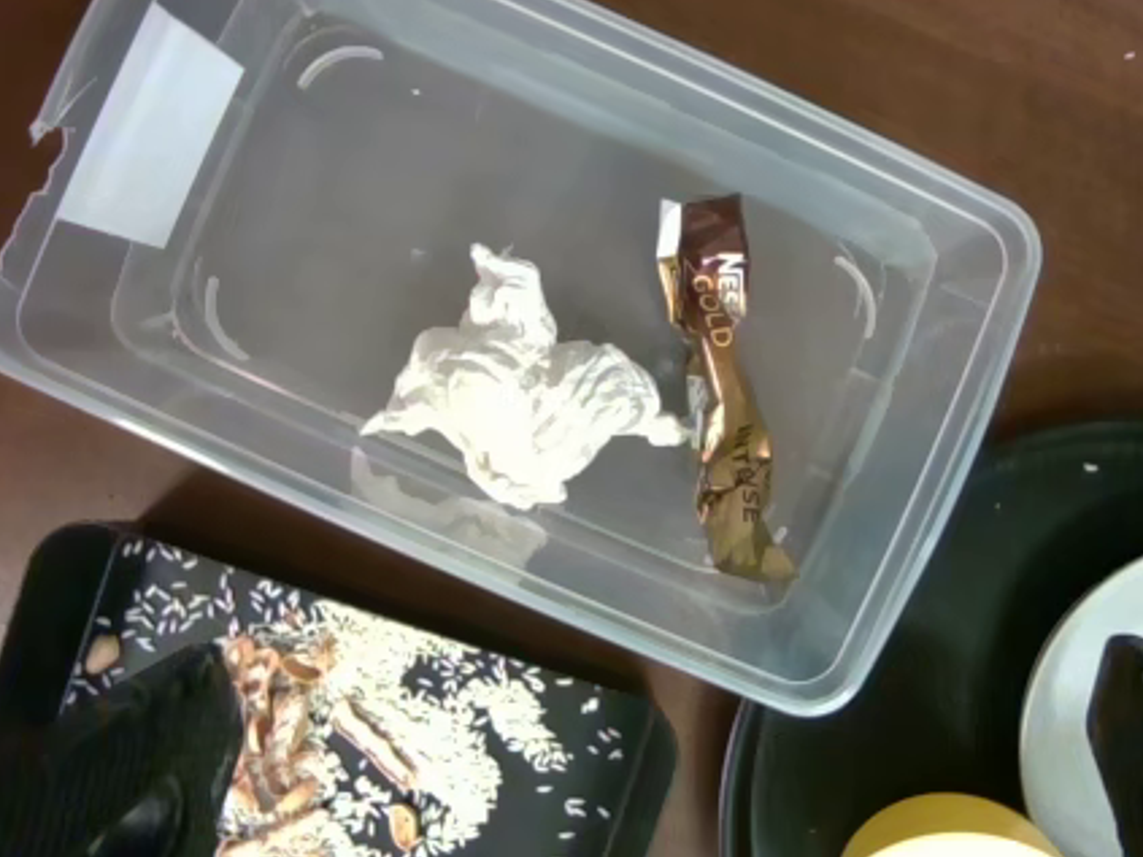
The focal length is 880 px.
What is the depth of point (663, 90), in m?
0.337
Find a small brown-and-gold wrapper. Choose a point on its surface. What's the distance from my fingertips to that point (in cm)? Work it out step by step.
Where the fingertips would meet: pixel (664, 689), depth ≈ 9.5 cm
Small brown-and-gold wrapper: pixel (703, 239), depth ≈ 34.6 cm
Ahead = object depth - fingertip depth = 34.6 - 9.5 = 25.1 cm
Right of the fingertips ≈ 1.3 cm
Down from the fingertips ≈ -8.8 cm
Straight-line distance = √(ahead² + right² + down²) = √(25.1² + 1.3² + (-8.8)²) = 26.6 cm
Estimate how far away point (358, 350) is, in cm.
38.2
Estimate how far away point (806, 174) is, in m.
0.368
